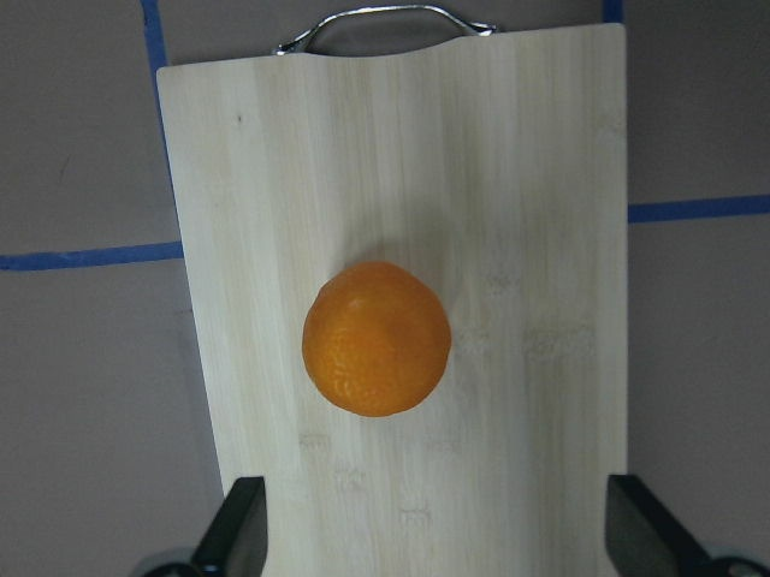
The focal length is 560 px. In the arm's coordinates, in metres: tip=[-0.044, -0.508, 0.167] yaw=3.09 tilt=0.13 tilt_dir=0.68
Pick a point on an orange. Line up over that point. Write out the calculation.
Orange: pixel (375, 335)
Going straight down, the gripper lands at: (436, 376)
Offset right in the image ≈ -0.026 m
Offset up in the image ≈ 0.022 m
Image right, in the arm's axes = (cos(yaw), sin(yaw)) = (cos(3.09), sin(3.09)) = (-0.999, 0.052)
Image up, in the arm's axes = (-sin(yaw), cos(yaw)) = (-0.052, -0.999)
Move = offset right · image right + offset up · image up = -0.026 · (-0.999, 0.052) + 0.022 · (-0.052, -0.999) = (0.025, -0.023) m
Goal = tip + move = (-0.044, -0.508) + (0.025, -0.023) = (-0.019, -0.531) m
Distance to move = √(0.025² + (-0.023)²) = 0.034 m
Lined up before moving (within 0.02 m)? 0.034 ≥ 0.02, so no
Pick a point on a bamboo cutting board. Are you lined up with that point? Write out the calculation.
Bamboo cutting board: pixel (461, 161)
Going straight down, the gripper lands at: (436, 376)
Offset right in the image ≈ 0.012 m
Offset up in the image ≈ 0.096 m
Image right, in the arm's axes = (cos(yaw), sin(yaw)) = (cos(3.09), sin(3.09)) = (-0.999, 0.052)
Image up, in the arm's axes = (-sin(yaw), cos(yaw)) = (-0.052, -0.999)
Move = offset right · image right + offset up · image up = 0.012 · (-0.999, 0.052) + 0.096 · (-0.052, -0.999) = (-0.017, -0.095) m
Goal = tip + move = (-0.044, -0.508) + (-0.017, -0.095) = (-0.061, -0.603) m
Distance to move = √((-0.017)² + (-0.095)²) = 0.097 m
Lined up (within 0.02 m)? 0.097 ≥ 0.02, so no
